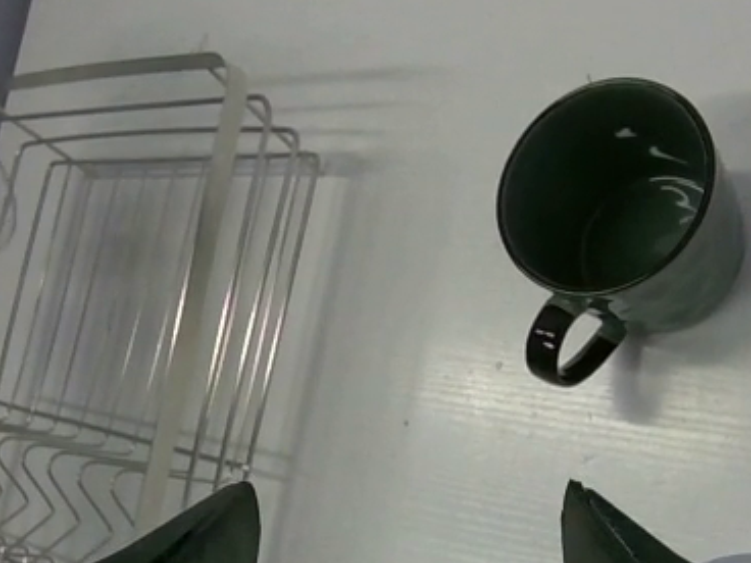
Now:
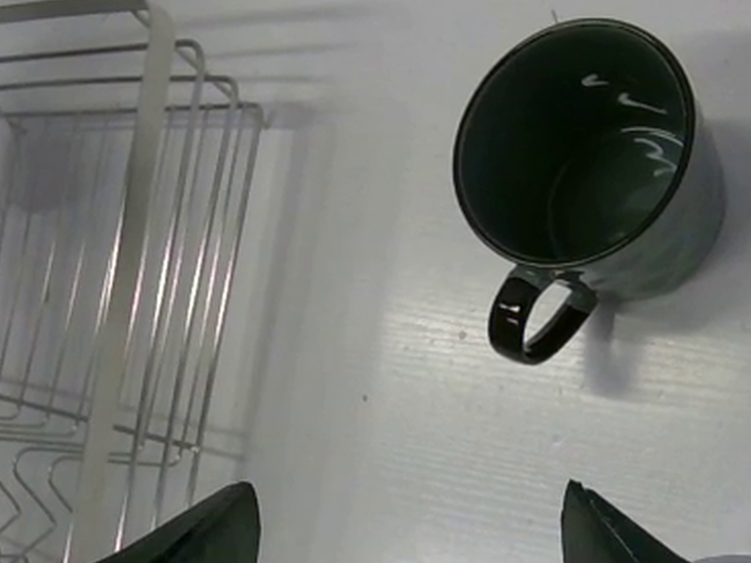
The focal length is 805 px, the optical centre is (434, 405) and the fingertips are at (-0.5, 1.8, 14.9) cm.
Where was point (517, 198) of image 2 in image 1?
[554, 235]
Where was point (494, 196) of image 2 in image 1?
[533, 233]
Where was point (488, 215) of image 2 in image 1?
[527, 248]
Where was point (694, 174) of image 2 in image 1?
[714, 216]
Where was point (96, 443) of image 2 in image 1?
[158, 461]
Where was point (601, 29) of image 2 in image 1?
[632, 88]
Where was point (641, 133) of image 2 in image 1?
[668, 182]
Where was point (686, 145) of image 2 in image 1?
[706, 191]
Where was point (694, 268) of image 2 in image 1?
[716, 303]
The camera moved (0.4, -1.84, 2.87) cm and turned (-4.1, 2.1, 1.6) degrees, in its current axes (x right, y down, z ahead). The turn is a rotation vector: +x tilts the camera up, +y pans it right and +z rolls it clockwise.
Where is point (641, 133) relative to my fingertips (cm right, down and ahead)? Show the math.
In image 1: (668, 182)
Lens distortion: small
Corrected for the turn = (668, 182) rotated by (4.1, -2.1, -1.6) degrees = (634, 115)
Shift in y = 115 - 133 = -18 px
Pixels from centre = 115 - 405 = -290 px
Depth = (focal length * move down - pixels from centre * move ahead) / shift = (805 * (-1.84) - (-290) * 2.87) / (-18) = (-1481.2 - (-832.3)) / (-18) = -648.9 / (-18) = 36.0 cm
Right of the camera = (x - centre x) * depth / focal length = (641 - 434) * 36.0 / 805 = 9.3 cm
Down from the camera = (y - centre y) * depth / focal length = (133 - 405) * 36.0 / 805 = -12.2 cm
Offset = (right, down, depth) - fingertips = (9.3, -12.2, 36.0) - (-0.5, 1.8, 14.9) = (9.8, -14.0, 21.1) cm
Would the fingertips close on that exact spot? no
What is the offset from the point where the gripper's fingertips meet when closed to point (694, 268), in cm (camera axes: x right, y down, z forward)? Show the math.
In image 1: (716, 303)
Lens distortion: small
Corrected for the turn = (716, 303) rotated by (4.1, -2.1, -1.6) degrees = (683, 238)
Shift in y = 238 - 268 = -30 px
Pixels from centre = 238 - 405 = -167 px
Depth = (focal length * move down - pixels from centre * move ahead) / shift = (805 * (-1.84) - (-167) * 2.87) / (-30) = (-1481.2 - (-479.29)) / (-30) = -1001.91 / (-30) = 33.4 cm
Right of the camera = (x - centre x) * depth / focal length = (694 - 434) * 33.4 / 805 = 10.8 cm
Down from the camera = (y - centre y) * depth / focal length = (268 - 405) * 33.4 / 805 = -5.7 cm
Offset = (right, down, depth) - fingertips = (10.8, -5.7, 33.4) - (-0.5, 1.8, 14.9) = (11.3, -7.5, 18.5) cm
Would the fingertips close on that exact spot? no
